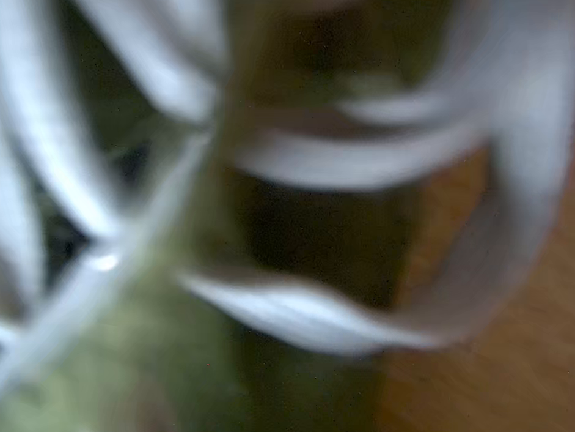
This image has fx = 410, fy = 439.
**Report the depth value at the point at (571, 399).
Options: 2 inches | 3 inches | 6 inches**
3 inches

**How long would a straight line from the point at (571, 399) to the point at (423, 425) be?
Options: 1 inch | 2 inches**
1 inch

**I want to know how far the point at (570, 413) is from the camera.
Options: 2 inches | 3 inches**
3 inches

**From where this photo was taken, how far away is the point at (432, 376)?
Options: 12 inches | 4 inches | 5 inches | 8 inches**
4 inches

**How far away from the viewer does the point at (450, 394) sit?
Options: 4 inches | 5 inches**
4 inches

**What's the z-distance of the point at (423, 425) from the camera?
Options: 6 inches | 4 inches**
4 inches

